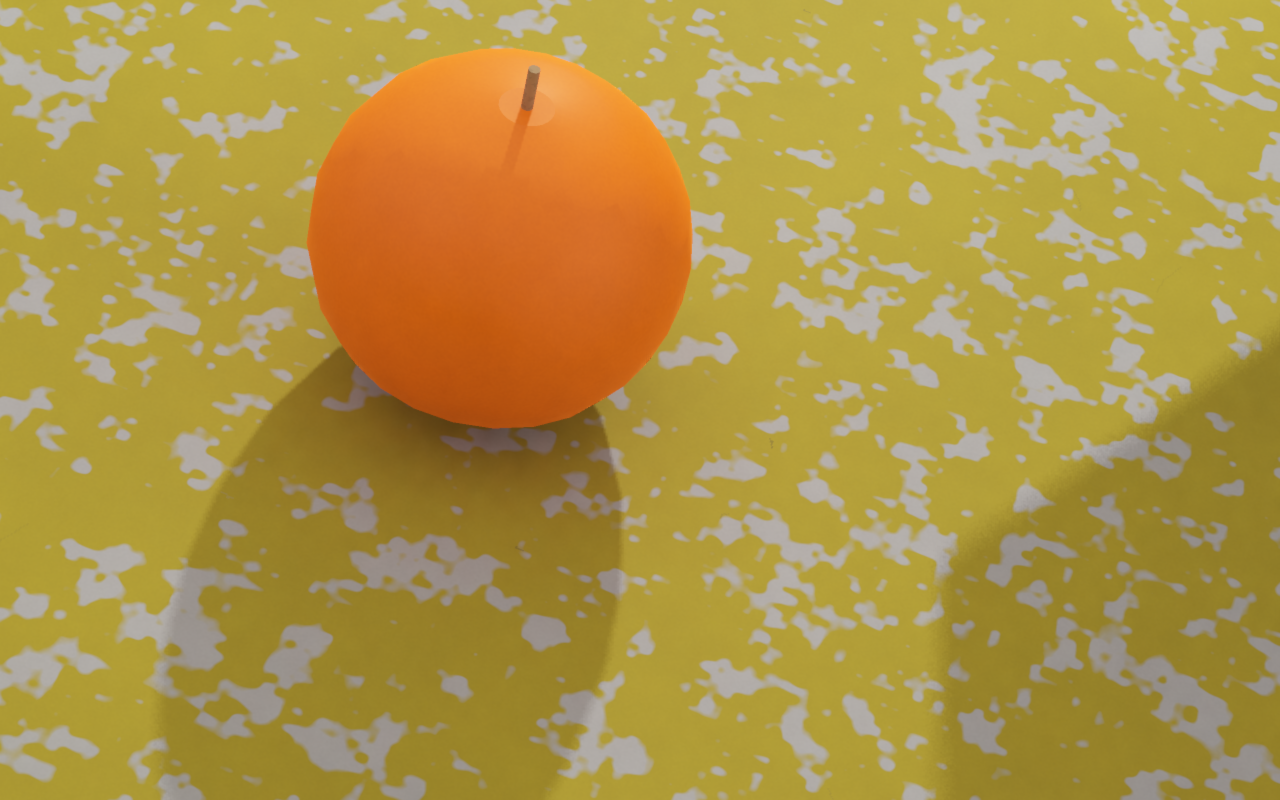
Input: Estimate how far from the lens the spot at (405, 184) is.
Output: 68.7 centimetres
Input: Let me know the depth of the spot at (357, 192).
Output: 69.4 centimetres
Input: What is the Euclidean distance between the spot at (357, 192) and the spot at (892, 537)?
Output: 13.8 centimetres
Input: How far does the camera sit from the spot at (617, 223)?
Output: 69.0 centimetres
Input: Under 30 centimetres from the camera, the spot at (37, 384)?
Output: no
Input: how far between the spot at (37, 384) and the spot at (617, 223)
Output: 13.0 centimetres
